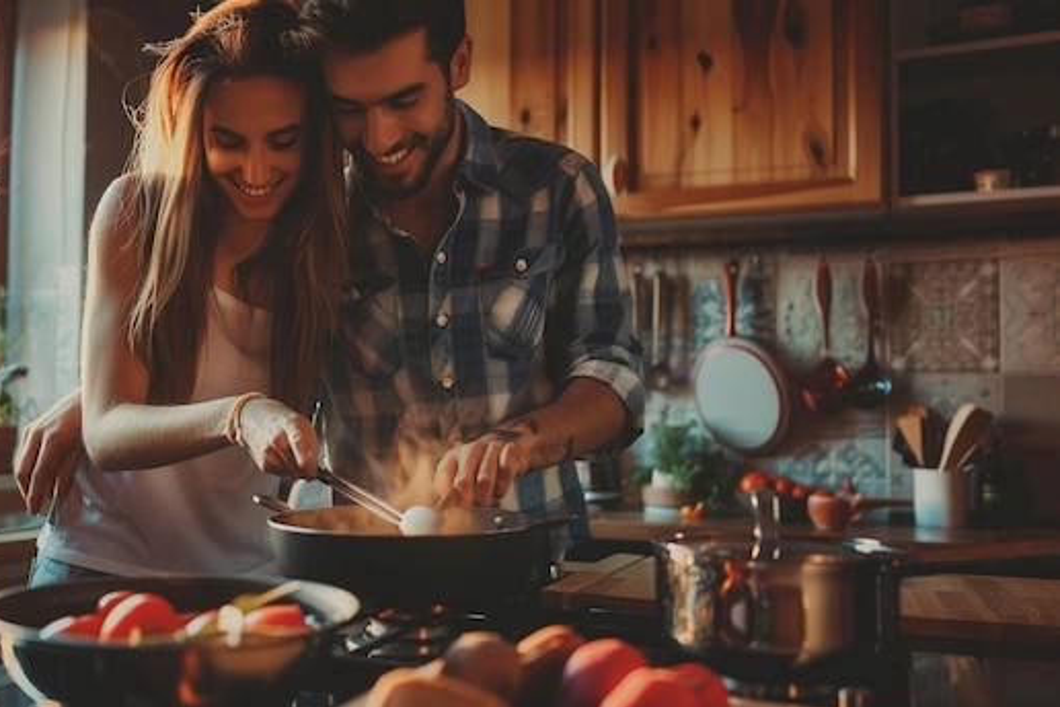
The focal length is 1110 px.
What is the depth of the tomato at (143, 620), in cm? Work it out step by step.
Endpoints: (101, 626), (178, 613)
Physical span ≈ 4.3 cm
Span in pixels = sqrt((178 - 101)^2 + (626 - 613)^2) = 78 px
Depth = focal length * physical span / span in pixels = 1110 * 4.3 / 78 = 61.2 cm
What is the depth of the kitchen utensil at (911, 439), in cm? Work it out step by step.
Endpoints: (919, 414), (919, 466)
Physical span ≈ 11.2 cm
Span in pixels = 466 - 414 = 52 px
Depth = focal length * physical span / span in pixels = 1110 * 11.2 / 52 = 239.1 cm
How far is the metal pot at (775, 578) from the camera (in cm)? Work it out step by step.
Endpoints: (654, 574), (902, 574)
Physical span ≈ 15.6 cm
Span in pixels = 902 - 654 = 248 px
Depth = focal length * physical span / span in pixels = 1110 * 15.6 / 248 = 69.8 cm
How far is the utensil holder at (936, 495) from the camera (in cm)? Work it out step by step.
Endpoints: (939, 469), (939, 529)
Physical span ≈ 12.2 cm
Span in pixels = 529 - 469 = 60 px
Depth = focal length * physical span / span in pixels = 1110 * 12.2 / 60 = 225.7 cm
